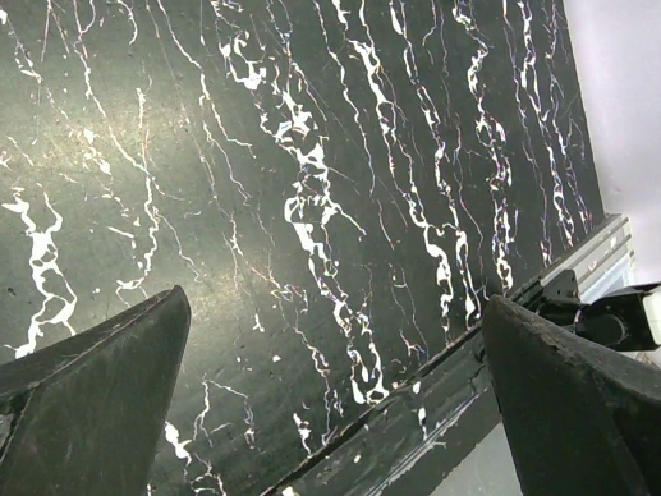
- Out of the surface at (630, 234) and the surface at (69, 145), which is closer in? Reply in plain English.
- Measured from the camera, the closer of the surface at (630, 234) and the surface at (69, 145) is the surface at (69, 145).
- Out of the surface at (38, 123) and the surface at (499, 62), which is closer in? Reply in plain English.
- Measured from the camera, the closer of the surface at (38, 123) and the surface at (499, 62) is the surface at (38, 123).
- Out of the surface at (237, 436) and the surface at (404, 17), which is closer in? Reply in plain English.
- Measured from the camera, the closer of the surface at (237, 436) and the surface at (404, 17) is the surface at (237, 436).
